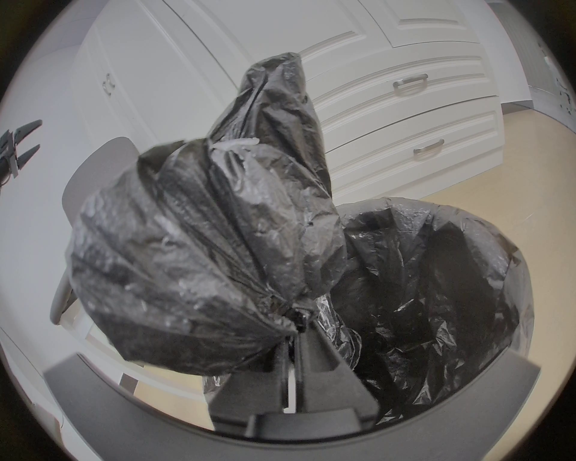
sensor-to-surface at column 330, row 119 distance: 12.8 inches.
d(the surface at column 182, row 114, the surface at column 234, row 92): 7.2 inches.
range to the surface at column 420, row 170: 13.9 inches.
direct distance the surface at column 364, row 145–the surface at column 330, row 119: 4.4 inches.
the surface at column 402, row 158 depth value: 13.7 inches.
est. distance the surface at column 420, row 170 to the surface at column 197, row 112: 26.6 inches.
